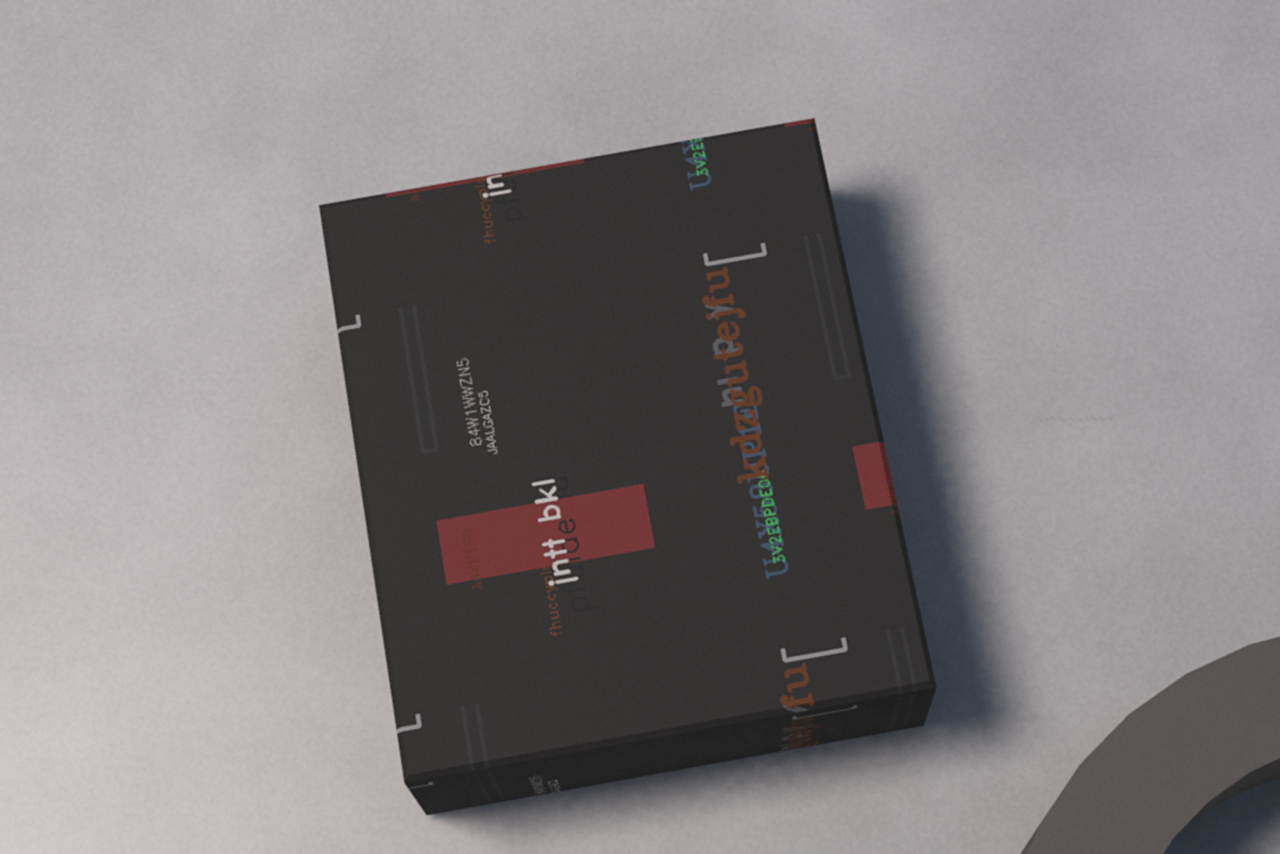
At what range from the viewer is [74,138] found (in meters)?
0.394

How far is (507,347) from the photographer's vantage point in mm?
353

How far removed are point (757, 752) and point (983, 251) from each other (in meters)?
0.082

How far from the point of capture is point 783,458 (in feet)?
1.138

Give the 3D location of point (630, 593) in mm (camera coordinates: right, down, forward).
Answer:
(-1, 22, 342)

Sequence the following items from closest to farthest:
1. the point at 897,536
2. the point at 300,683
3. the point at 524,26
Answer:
the point at 897,536
the point at 300,683
the point at 524,26

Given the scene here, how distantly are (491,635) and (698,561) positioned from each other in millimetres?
29

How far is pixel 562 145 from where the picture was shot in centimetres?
39.1

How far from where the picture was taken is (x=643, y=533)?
0.345 metres

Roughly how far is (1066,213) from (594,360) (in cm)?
7.9

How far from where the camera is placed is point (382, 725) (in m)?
0.365

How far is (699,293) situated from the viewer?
35.5 cm

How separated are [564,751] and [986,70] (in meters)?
0.126

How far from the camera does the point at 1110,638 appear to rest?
1.198 feet

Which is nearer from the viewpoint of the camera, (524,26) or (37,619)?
(37,619)

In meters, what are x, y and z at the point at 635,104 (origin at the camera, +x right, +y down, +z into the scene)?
(-0.001, -0.048, 0.393)

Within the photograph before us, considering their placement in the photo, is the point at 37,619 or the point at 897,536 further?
the point at 37,619

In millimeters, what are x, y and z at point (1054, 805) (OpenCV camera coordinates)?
(53, 48, 334)

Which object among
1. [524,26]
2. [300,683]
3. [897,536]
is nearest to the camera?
[897,536]

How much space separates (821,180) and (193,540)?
103mm

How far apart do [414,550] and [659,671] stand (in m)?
0.036

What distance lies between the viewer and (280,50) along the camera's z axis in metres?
0.398
